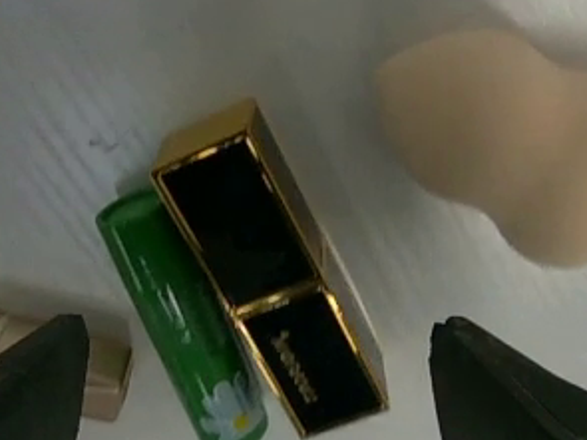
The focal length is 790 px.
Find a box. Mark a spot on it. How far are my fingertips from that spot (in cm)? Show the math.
Where the fingertips would meet: pixel (256, 333), depth ≈ 14.9 cm
Box: pixel (231, 198), depth ≈ 15.9 cm
Forward = object depth - fingertip depth = 15.9 - 14.9 = 1.0 cm
Right of the fingertips ≈ -0.5 cm
Down from the fingertips ≈ -2.6 cm
Straight-line distance = sqrt(forward^2 + right^2 + down^2) = sqrt(1.0^2 + (-0.5)^2 + (-2.6)^2) = 2.8 cm
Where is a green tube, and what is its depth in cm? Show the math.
Position in the image: (180, 309)
Edges: (152, 339), (219, 306)
Apparent size = sqrt((219 - 152)^2 + (339 - 306)^2) = 75 px
True size ≈ 1.7 cm
Distance from the camera = focal length * true size / apparent size = 790 * 1.7 / 75 = 17.9 cm
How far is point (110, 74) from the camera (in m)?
0.17
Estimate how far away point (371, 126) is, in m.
0.17
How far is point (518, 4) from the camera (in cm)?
16.1
